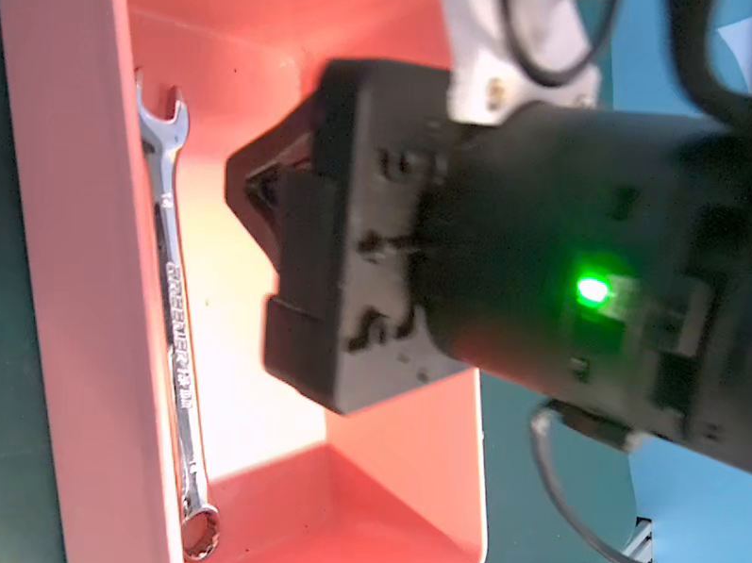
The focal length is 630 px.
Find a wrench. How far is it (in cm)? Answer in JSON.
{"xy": [165, 134], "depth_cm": 23.8}
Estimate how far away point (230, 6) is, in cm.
24.1
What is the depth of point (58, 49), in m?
0.169
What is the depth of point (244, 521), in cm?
27.9
